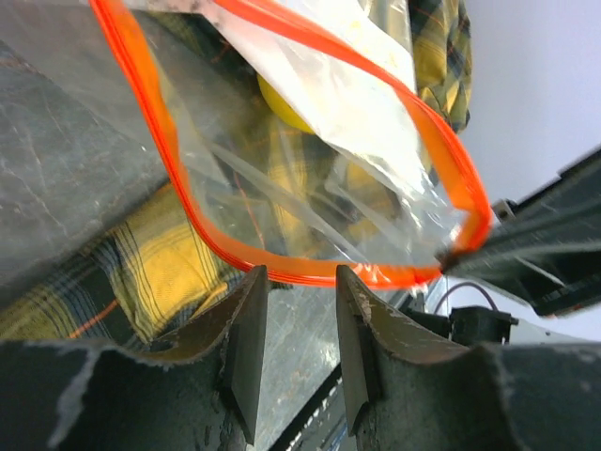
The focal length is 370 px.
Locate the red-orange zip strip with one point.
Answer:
(177, 178)

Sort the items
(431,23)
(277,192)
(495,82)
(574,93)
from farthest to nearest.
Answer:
(495,82), (574,93), (431,23), (277,192)

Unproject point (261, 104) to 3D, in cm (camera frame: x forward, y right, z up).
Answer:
(26.8, -3.3, 8.8)

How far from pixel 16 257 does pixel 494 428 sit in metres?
0.181

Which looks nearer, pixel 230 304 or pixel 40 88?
pixel 230 304

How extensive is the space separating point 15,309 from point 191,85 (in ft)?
0.486

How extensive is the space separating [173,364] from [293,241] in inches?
9.55

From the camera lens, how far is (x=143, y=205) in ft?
0.642

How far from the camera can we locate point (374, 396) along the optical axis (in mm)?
65

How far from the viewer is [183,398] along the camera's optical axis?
1.96 inches

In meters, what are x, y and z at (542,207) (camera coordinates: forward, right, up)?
(0.179, 0.116, 0.009)

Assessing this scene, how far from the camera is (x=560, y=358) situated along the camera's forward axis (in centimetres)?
3.3

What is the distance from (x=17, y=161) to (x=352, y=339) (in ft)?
0.501

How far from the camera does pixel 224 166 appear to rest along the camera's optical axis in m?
0.239

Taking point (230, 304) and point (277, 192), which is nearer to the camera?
point (230, 304)

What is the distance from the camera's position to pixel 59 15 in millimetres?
160

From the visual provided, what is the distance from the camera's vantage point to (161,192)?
202 millimetres

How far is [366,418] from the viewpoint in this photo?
2.90 inches
